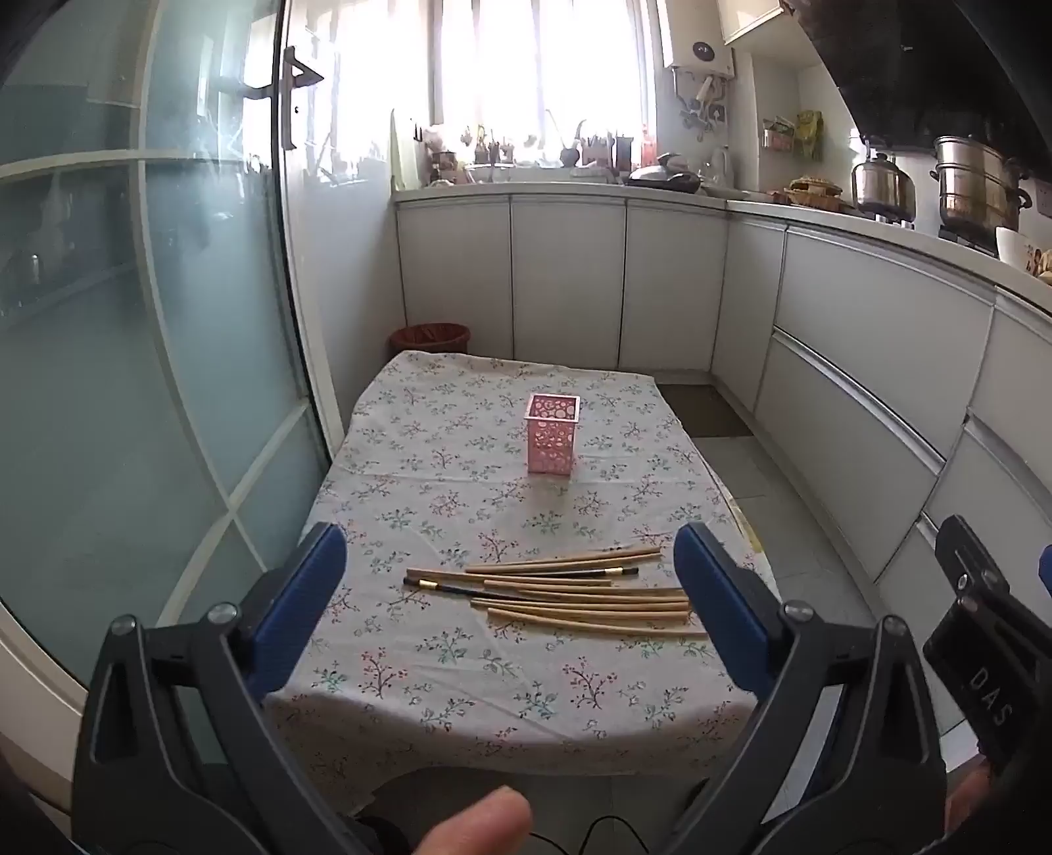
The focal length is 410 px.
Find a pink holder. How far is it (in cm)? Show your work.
Position in the image: (553, 452)
Opposite edges: (546, 473), (553, 394)
Apparent span = sqrt((553 - 546)**2 + (473 - 394)**2) = 79 px
Actual span ~ 12.2 cm
Depth = focal length * actual span / apparent span = 410 * 12.2 / 79 = 63.3 cm
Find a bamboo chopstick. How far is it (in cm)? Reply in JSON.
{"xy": [494, 613], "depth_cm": 39.6}
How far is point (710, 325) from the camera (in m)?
1.422
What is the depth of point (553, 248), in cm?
130.4
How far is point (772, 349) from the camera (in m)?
1.048
